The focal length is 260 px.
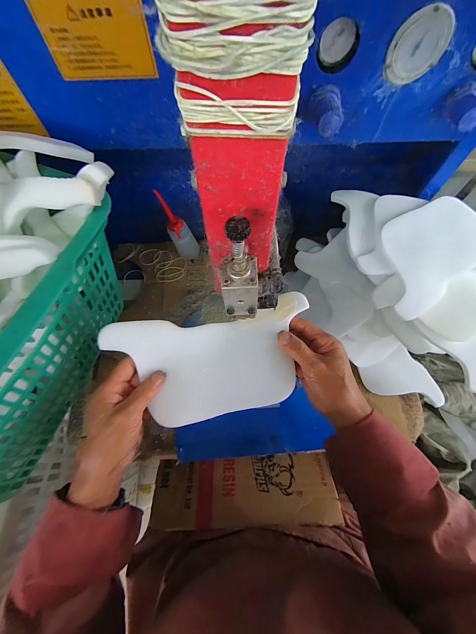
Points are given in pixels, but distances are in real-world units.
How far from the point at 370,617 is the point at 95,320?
468 millimetres

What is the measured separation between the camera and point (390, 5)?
23.3 centimetres

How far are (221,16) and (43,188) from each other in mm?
231

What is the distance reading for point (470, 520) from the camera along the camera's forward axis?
10.60 inches

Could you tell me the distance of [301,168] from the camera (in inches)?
19.53

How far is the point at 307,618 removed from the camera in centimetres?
23.9

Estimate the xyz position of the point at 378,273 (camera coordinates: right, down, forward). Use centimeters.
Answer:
(20.7, -6.4, 37.7)

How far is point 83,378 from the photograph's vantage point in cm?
41.6

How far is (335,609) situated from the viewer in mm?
253

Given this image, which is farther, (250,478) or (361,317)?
(250,478)

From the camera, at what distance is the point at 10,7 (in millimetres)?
227

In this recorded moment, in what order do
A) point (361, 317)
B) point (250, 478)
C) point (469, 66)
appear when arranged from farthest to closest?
point (250, 478) > point (361, 317) > point (469, 66)

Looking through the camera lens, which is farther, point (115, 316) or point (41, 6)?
point (115, 316)

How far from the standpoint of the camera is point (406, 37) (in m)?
0.253

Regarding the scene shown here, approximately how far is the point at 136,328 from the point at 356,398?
27.3 cm

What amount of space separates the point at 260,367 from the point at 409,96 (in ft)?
1.209

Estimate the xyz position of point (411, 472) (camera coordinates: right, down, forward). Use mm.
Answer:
(184, 165, 273)

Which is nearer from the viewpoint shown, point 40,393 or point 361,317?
point 40,393

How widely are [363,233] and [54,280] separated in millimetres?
407

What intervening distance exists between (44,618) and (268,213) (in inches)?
16.00

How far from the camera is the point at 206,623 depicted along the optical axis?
0.233 metres

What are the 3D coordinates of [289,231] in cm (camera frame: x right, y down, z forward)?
(11.2, -18.7, 55.8)

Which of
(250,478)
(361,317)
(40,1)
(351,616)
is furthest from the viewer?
(250,478)
